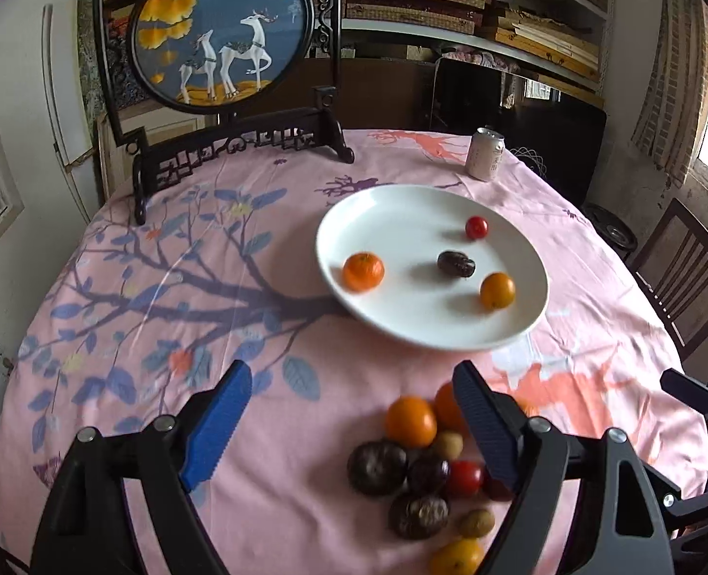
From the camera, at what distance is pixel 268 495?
0.165m

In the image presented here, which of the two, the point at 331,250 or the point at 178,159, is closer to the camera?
the point at 331,250

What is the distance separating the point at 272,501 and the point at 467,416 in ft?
0.507

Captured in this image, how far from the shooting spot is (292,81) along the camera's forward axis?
954 millimetres

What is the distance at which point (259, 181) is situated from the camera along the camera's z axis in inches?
17.50

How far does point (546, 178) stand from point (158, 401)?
62.88 inches

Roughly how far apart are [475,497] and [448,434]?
0.189 feet

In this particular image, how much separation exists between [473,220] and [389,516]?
32.7 centimetres

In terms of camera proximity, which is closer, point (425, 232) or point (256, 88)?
point (425, 232)

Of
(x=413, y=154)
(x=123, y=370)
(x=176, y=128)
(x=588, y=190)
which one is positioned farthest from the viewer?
(x=588, y=190)

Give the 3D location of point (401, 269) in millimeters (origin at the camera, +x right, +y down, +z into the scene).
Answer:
(50, -19, 315)

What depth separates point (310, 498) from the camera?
0.168 metres

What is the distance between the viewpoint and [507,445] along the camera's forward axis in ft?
0.222

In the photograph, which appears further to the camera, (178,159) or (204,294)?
(178,159)

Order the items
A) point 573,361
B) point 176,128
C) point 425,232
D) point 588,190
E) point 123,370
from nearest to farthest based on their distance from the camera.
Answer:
point 123,370 → point 573,361 → point 425,232 → point 176,128 → point 588,190

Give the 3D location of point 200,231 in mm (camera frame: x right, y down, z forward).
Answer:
(-202, -73, 355)

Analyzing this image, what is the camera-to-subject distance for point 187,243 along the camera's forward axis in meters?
0.341

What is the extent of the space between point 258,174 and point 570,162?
1.474 metres

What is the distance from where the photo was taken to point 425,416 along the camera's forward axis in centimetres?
18.8

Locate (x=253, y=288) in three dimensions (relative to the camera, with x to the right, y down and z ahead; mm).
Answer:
(-102, 1, 294)

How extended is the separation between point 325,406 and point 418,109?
118.7cm

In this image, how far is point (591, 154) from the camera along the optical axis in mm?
1072

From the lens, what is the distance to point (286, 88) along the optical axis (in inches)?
38.24
